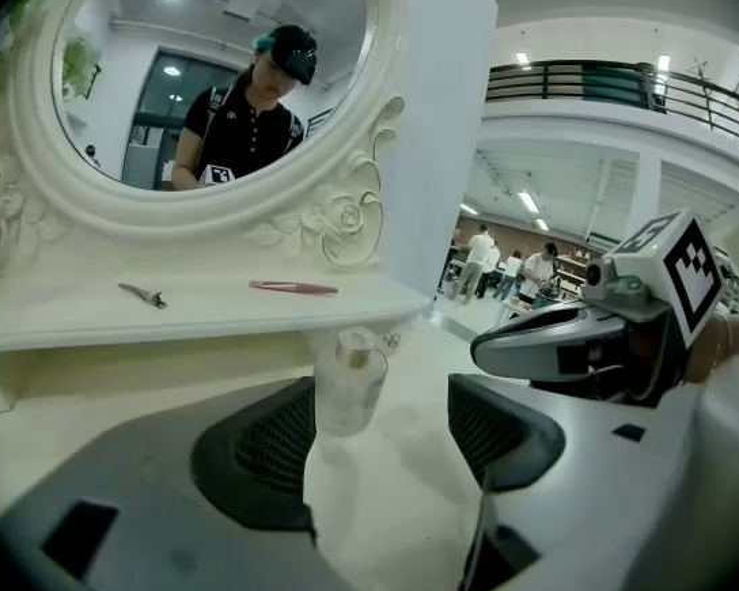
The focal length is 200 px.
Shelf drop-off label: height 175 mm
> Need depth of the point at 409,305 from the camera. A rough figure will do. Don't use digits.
eleven inches
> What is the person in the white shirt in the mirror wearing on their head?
The person in the mirror is wearing a black shirt, not a white one, and has a dark cap on.
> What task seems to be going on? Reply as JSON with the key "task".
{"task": "handling items on a dressing table with hand-held grippers"}
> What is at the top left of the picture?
It is an oval mirror with an ornate cream frame.
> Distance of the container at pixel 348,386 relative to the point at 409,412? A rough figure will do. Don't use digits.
four inches
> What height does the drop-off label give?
175 mm
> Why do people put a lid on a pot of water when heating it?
A lid traps heat, so the water boils sooner.
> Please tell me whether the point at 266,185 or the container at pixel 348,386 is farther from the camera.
the point at 266,185
